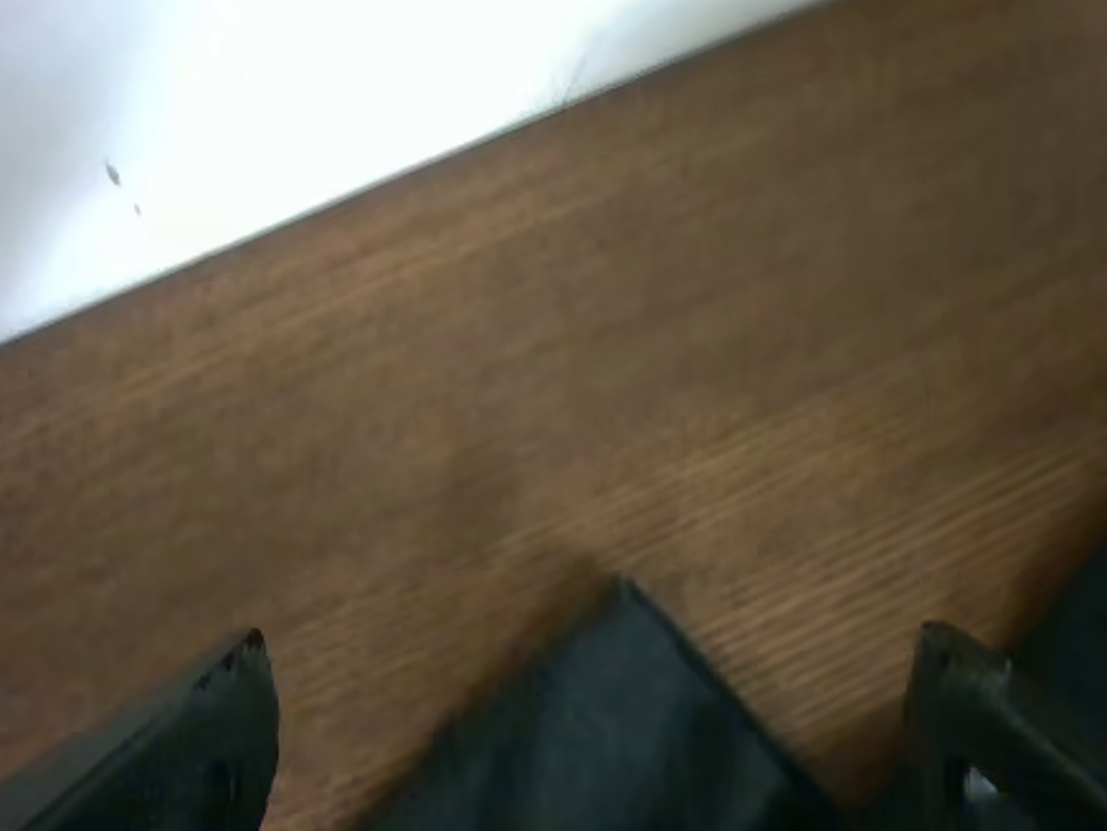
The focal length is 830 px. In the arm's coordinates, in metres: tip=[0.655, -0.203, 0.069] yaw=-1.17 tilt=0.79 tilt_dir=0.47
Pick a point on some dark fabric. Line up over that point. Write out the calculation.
Dark fabric: pixel (614, 746)
Where the gripper would land: (613, 666)
Gap right in the picture: about 0.000 m
Gap up in the picture: about -0.014 m
Picture right, in the arm's axes = (cos(yaw), sin(yaw)) = (cos(-1.17), sin(-1.17)) = (0.390, -0.921)
Picture up, in the arm's axes = (-sin(yaw), cos(yaw)) = (0.921, 0.390)
Move = gap right * picture right + gap up * picture up = 0.000 * (0.390, -0.921) + (-0.014) * (0.921, 0.390) = (-0.013, -0.005) m
Goal = tip + move = (0.655, -0.203) + (-0.013, -0.005) = (0.642, -0.208) m
Length of the move = sqrt((-0.013)^2 + (-0.005)^2) = 0.014 m
Lined up already (within 0.02 m)? 0.014 < 0.02, so yes
